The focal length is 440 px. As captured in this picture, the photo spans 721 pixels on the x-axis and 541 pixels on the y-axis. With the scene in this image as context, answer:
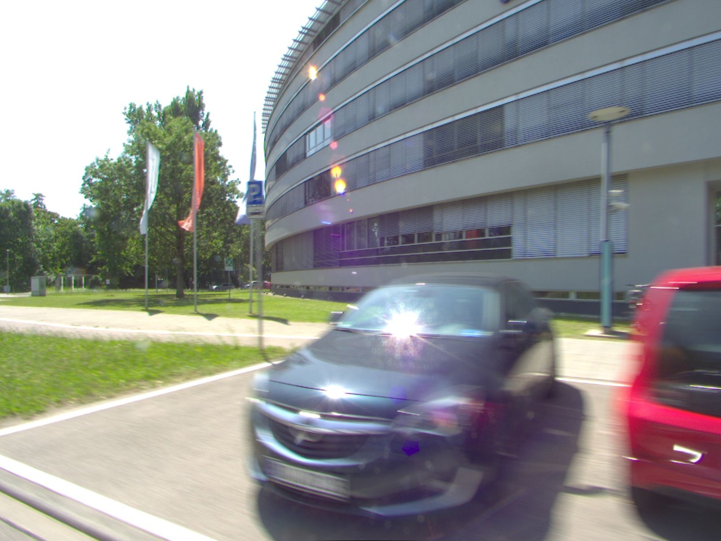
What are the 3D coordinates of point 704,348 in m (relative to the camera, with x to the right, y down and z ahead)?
(1.84, 0.40, 2.33)

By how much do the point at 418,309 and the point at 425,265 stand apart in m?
16.8

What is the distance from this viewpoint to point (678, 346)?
239cm

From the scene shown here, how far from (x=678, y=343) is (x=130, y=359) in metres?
7.38

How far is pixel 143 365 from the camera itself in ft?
22.4

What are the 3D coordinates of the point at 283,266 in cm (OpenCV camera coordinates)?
(-683, -36, 3947)

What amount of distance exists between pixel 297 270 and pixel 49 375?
94.7 feet

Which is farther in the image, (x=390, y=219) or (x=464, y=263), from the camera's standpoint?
(x=390, y=219)

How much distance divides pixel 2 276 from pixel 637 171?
245 ft

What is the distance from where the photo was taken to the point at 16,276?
62.7 meters

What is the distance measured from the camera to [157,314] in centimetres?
1657

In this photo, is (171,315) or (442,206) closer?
(171,315)

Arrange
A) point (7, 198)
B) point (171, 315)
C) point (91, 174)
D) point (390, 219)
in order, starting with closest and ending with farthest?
point (171, 315) → point (390, 219) → point (91, 174) → point (7, 198)

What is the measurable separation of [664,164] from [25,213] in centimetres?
7465

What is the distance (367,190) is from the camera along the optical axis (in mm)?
24266

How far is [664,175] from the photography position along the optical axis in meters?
14.2

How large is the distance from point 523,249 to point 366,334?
15.4 m

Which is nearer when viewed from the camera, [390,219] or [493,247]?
[493,247]

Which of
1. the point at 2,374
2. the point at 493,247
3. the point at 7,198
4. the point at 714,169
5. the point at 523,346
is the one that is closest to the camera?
the point at 523,346

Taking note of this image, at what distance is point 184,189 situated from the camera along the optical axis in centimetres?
2617

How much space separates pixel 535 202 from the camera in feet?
56.7

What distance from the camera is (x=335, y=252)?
28732 mm

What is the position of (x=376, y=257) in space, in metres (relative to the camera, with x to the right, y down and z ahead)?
(0.90, -0.69, 24.86)
